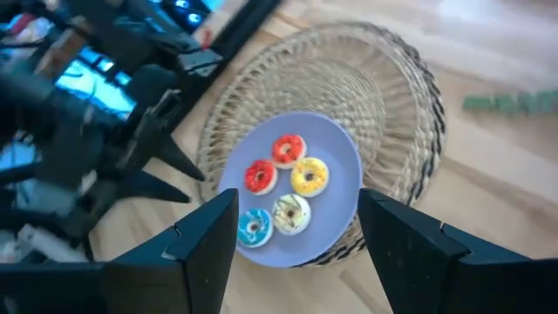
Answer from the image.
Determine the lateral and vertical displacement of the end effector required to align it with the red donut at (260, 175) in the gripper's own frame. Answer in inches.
left 1.3 in, down 4.0 in

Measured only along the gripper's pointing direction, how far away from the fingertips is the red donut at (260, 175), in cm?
~24.8 cm

